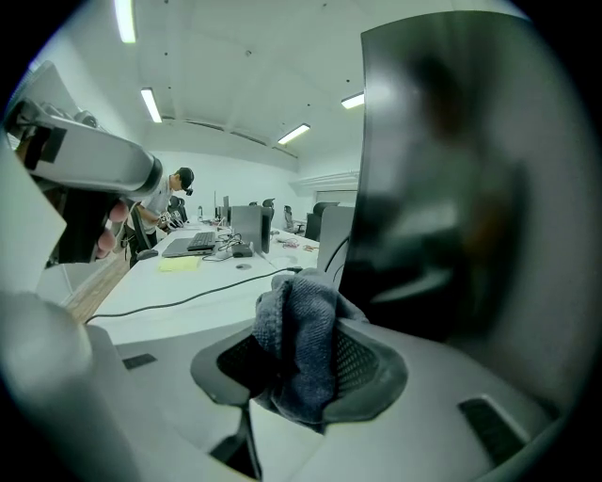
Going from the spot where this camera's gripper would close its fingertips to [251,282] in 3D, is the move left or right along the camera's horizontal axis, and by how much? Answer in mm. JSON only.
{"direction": "left", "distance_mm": 157}

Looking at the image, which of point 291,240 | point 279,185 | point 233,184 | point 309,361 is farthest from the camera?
point 279,185

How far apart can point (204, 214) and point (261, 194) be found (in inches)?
73.70

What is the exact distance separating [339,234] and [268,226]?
0.45 meters

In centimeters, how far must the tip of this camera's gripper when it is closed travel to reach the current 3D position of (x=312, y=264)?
58.4

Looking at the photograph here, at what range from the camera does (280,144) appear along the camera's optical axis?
4307mm

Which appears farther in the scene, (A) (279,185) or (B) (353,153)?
(A) (279,185)

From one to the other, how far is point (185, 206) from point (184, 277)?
4.09 meters

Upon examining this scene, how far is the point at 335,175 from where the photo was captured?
341.8 centimetres

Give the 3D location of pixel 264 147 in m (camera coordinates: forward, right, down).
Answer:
(4.168, -1.234, -3.359)

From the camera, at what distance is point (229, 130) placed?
3274 millimetres

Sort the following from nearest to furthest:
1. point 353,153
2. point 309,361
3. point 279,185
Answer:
point 309,361, point 353,153, point 279,185

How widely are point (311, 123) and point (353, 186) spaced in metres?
2.02

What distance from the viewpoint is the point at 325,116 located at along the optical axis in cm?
259.7

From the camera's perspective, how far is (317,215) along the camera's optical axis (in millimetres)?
1819

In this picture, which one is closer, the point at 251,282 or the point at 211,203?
the point at 251,282

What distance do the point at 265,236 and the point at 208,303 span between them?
0.41 m

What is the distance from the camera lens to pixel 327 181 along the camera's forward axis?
12.824 feet

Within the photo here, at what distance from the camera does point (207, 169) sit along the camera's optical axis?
3.32 meters

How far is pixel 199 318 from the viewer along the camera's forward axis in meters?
0.26

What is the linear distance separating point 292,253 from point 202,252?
1.581ft

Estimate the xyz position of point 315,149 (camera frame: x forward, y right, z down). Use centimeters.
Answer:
(414.5, 47.8, -321.2)

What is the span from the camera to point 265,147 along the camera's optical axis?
4.19m

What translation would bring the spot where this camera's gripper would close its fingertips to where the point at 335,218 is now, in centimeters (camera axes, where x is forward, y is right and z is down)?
(17.4, 7.7, -10.9)

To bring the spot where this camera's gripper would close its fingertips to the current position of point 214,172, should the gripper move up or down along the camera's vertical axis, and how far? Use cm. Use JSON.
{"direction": "up", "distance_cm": 217.4}

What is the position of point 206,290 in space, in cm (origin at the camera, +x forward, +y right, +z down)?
(37.2, -28.5, 13.3)
